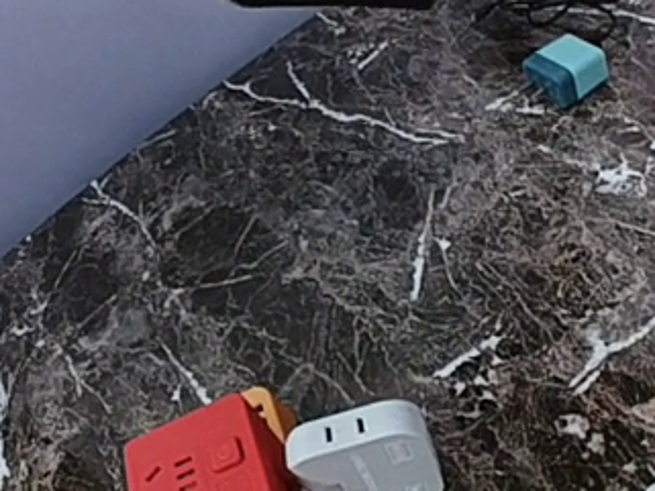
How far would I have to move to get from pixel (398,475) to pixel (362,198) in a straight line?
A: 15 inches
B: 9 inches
B: 9 inches
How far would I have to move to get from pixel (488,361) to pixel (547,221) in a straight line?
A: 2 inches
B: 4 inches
B: 4 inches
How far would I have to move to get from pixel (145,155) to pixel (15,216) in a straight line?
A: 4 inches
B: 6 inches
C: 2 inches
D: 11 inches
B: 6 inches
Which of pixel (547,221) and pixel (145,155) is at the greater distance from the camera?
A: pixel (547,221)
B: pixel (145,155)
B: pixel (145,155)
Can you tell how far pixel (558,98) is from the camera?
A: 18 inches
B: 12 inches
A: 18 inches
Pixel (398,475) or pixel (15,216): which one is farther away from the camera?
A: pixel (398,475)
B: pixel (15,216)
B: pixel (15,216)
